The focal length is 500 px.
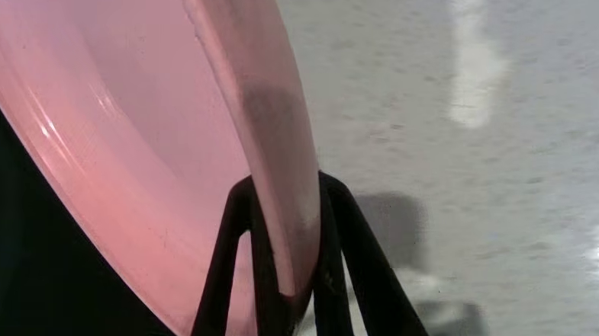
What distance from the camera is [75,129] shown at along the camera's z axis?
0.204 m

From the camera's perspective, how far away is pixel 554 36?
23.1cm

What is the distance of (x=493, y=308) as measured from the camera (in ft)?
0.739

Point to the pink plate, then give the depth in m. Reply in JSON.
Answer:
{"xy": [121, 102], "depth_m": 0.188}

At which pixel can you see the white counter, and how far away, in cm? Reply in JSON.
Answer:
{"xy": [517, 155], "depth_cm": 23.0}

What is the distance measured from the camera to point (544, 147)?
22.7cm

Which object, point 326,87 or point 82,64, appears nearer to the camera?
point 82,64

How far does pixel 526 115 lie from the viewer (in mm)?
231

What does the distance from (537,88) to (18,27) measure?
22.2cm

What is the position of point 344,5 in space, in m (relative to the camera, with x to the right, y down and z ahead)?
(0.022, -0.082, 0.265)

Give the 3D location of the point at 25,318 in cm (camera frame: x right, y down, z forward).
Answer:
(-18.9, 10.3, 31.7)

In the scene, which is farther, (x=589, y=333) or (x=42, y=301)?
(x=42, y=301)

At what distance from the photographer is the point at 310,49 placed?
0.269m

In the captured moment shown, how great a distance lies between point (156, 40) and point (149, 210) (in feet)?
0.220

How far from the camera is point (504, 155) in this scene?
9.13 inches

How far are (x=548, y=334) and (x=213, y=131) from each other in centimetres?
16.6

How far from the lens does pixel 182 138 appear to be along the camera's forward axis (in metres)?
0.174

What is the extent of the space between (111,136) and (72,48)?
3.7cm

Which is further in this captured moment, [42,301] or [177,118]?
[42,301]
